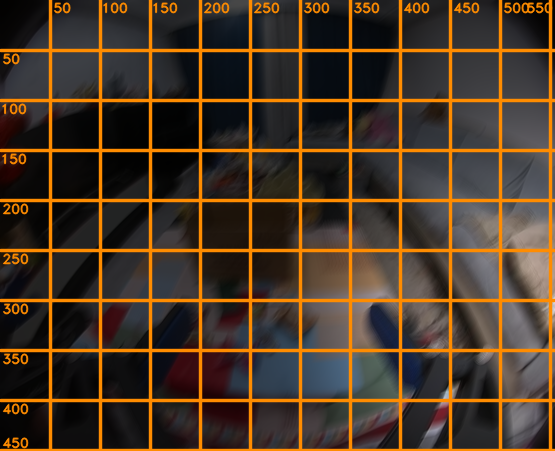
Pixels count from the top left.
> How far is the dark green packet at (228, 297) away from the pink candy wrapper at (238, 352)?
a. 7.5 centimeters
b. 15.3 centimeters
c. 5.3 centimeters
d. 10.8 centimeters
b.
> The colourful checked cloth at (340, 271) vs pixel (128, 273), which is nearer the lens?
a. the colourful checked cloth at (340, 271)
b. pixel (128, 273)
a.
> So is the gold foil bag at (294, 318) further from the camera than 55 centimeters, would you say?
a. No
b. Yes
a.
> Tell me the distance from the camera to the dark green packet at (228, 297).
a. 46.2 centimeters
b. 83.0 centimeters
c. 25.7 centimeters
a.
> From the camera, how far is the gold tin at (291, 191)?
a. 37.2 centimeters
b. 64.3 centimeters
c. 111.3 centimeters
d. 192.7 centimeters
b.
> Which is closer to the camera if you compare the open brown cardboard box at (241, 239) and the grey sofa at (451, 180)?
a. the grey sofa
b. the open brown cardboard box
b.
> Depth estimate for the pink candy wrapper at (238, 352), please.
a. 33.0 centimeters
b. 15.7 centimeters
a.
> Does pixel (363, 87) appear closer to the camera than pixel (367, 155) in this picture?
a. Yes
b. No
b.
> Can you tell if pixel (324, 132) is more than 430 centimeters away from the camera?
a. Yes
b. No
b.
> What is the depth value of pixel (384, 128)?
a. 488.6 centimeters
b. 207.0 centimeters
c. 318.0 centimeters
b.
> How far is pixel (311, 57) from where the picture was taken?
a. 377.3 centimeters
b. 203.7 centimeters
b.
